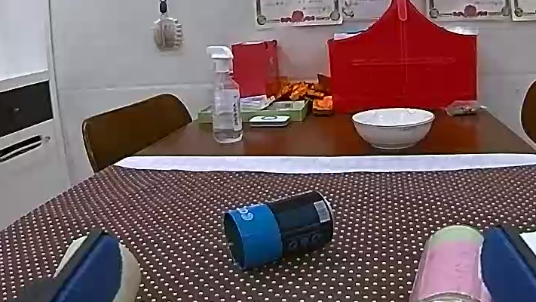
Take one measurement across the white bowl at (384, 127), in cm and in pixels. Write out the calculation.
Actual size ~ 15.1 cm
Opposite edges: (355, 128), (430, 128)
Apparent size = 430 - 355 = 75 px
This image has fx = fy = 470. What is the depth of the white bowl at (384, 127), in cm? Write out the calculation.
Distance = focal length * actual size / apparent size = 470 * 15.1 / 75 = 94.6 cm
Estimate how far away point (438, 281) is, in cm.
32.5
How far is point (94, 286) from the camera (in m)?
0.10
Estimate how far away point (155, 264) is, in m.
0.50
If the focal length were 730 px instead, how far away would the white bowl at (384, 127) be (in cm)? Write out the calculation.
Distance = focal length * actual size / apparent size = 730 * 15.1 / 75 = 147.0 cm
